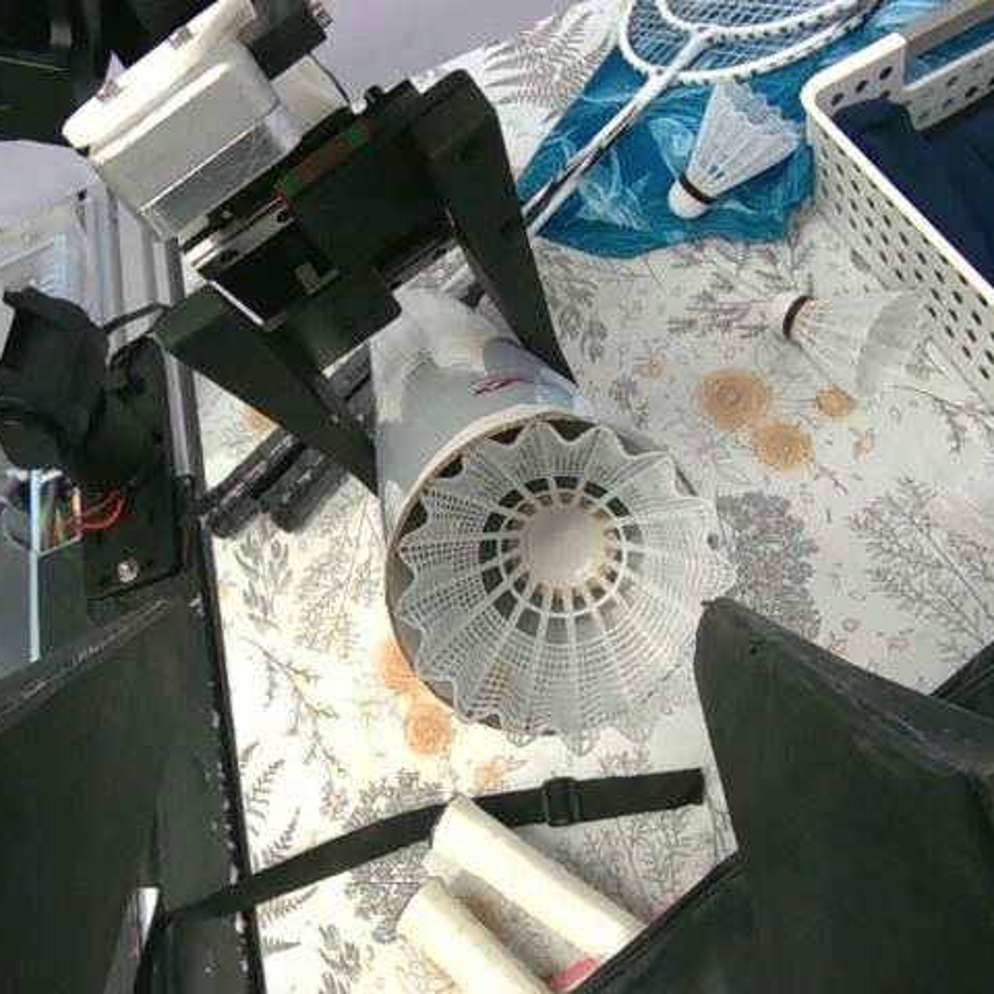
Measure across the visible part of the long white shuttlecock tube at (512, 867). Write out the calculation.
True size ≈ 9.7 cm
Opposite edges: (442, 818), (623, 946)
Size in pixels = √((623 − 442)² + (946 − 818)²) = 222 px
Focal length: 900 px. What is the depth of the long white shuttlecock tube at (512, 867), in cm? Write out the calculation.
Distance from the camera = focal length × true size ÷ size in pixels = 900 × 9.7 ÷ 222 = 39.3 cm
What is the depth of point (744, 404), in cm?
51.3
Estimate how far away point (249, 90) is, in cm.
18.8
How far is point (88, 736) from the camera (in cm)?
10.9
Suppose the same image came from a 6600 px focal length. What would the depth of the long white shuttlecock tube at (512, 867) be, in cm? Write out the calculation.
Distance from the camera = focal length × true size ÷ size in pixels = 6600 × 9.7 ÷ 222 = 288.4 cm
